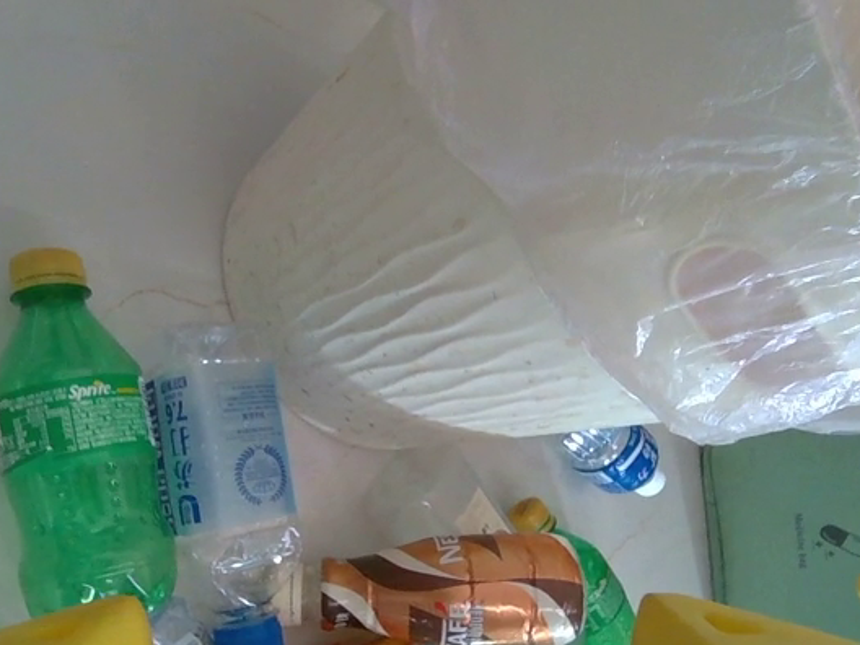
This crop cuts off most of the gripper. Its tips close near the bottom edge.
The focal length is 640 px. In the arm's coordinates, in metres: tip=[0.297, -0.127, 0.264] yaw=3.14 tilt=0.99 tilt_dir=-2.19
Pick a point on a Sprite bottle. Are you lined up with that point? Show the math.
Sprite bottle: pixel (80, 458)
Where the gripper would land, going straight down: (16, 606)
Gap right in the picture ≈ 0.003 m
Gap up in the picture ≈ 0.055 m
Picture right, in the arm's axes = (cos(yaw), sin(yaw)) = (cos(3.14), sin(3.14)) = (-1.000, 0.002)
Picture up, in the arm's axes = (-sin(yaw), cos(yaw)) = (-0.002, -1.000)
Move = gap right * picture right + gap up * picture up = 0.003 * (-1.000, 0.002) + 0.055 * (-0.002, -1.000) = (-0.003, -0.055) m
Goal = tip + move = (0.297, -0.127) + (-0.003, -0.055) = (0.294, -0.182) m
Length of the move = sqrt((-0.003)^2 + (-0.055)^2) = 0.055 m
Lined up (within 0.02 m)? 0.055 >= 0.02, so no
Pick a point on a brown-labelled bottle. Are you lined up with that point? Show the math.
Brown-labelled bottle: pixel (468, 590)
Where the gripper would land, going straight down: (16, 606)
Gap right in the picture ≈ 0.185 m
Gap up in the picture ≈ 0.004 m
Picture right, in the arm's axes = (cos(yaw), sin(yaw)) = (cos(3.14), sin(3.14)) = (-1.000, 0.002)
Picture up, in the arm's axes = (-sin(yaw), cos(yaw)) = (-0.002, -1.000)
Move = gap right * picture right + gap up * picture up = 0.185 * (-1.000, 0.002) + 0.004 * (-0.002, -1.000) = (-0.185, -0.004) m
Goal = tip + move = (0.297, -0.127) + (-0.185, -0.004) = (0.112, -0.131) m
Length of the move = sqrt((-0.185)^2 + (-0.004)^2) = 0.185 m
Lined up (within 0.02 m)? 0.185 >= 0.02, so no
